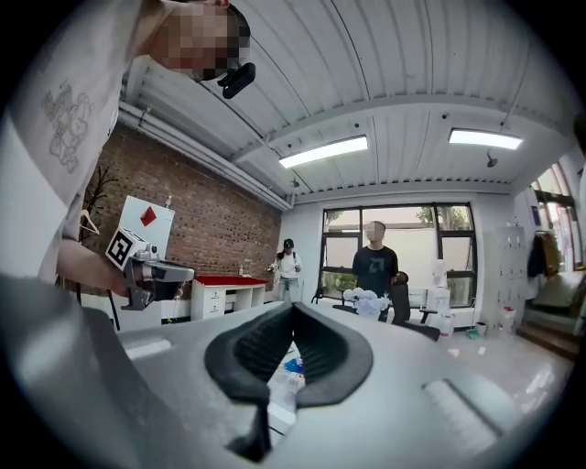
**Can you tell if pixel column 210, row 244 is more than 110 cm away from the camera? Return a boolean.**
true

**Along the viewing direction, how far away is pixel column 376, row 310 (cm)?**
38.7 cm

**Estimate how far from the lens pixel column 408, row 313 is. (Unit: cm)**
133.7 cm

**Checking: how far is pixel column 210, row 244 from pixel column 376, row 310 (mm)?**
2514 mm

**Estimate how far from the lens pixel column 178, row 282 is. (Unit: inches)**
9.4 in

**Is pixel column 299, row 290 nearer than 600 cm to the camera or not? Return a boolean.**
true

